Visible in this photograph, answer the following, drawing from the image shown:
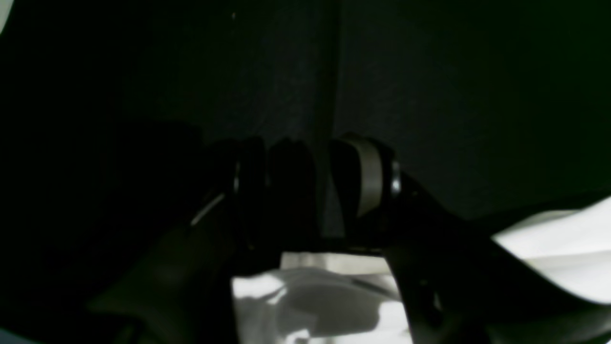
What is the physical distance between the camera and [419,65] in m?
0.19

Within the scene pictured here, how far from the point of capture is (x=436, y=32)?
196 millimetres

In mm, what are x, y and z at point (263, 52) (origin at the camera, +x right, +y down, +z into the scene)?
(-31, -81, 170)

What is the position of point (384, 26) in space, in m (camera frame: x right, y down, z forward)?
(0.054, -0.109, 0.189)

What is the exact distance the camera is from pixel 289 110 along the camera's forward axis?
166mm

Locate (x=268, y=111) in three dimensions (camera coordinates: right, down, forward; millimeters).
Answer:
(-27, -40, 164)

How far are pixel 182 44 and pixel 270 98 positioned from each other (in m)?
0.07

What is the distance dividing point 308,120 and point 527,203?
16.6 cm

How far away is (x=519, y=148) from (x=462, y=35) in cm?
9.7

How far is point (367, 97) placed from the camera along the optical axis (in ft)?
0.58

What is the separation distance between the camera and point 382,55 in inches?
7.28

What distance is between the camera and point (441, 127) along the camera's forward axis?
18.2 cm

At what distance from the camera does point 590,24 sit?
0.744ft

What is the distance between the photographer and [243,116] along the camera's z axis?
161mm

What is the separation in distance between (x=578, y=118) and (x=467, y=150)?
0.361ft

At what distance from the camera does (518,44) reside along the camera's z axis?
20.8 centimetres

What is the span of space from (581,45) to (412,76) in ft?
0.56

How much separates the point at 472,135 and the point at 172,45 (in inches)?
8.31
